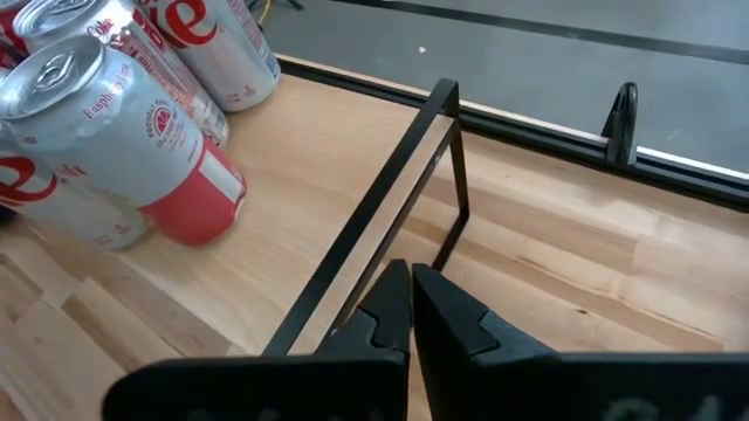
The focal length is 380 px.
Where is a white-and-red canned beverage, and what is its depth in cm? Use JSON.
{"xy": [95, 118], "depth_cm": 16.8}
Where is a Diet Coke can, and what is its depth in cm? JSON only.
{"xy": [208, 28], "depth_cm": 25.0}
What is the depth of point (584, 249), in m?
0.35
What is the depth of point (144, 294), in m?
0.43
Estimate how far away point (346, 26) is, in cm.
199.7
